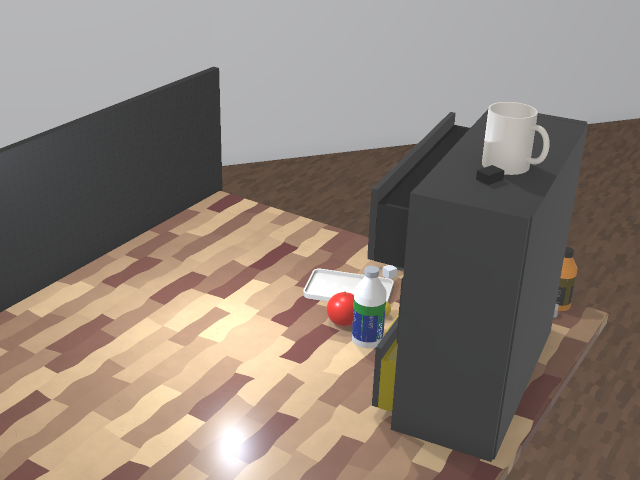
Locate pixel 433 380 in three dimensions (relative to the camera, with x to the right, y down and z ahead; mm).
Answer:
(202, 251, 1590)

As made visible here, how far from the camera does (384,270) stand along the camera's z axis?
85.57 inches

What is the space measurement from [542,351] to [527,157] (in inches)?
22.33

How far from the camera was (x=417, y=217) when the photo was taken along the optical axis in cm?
146.3

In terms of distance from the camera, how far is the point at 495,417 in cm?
156.6

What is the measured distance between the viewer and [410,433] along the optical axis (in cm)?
166.6

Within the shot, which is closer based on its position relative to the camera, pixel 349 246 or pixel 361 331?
pixel 361 331

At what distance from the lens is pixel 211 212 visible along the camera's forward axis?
246.4 cm

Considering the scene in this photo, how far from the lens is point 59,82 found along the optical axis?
4.55 m

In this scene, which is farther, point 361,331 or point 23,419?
point 361,331

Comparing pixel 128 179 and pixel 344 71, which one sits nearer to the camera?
pixel 128 179

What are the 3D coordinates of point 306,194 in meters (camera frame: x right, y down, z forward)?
(-0.072, -0.244, 4.780)

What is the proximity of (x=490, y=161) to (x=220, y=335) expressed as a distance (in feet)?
2.42

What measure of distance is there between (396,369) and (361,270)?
61.2cm

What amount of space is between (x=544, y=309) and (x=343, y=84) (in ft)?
11.44

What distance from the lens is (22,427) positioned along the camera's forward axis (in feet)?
5.45

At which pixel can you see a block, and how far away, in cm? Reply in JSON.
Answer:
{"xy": [490, 175], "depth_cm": 147.7}

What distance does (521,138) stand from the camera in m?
1.50
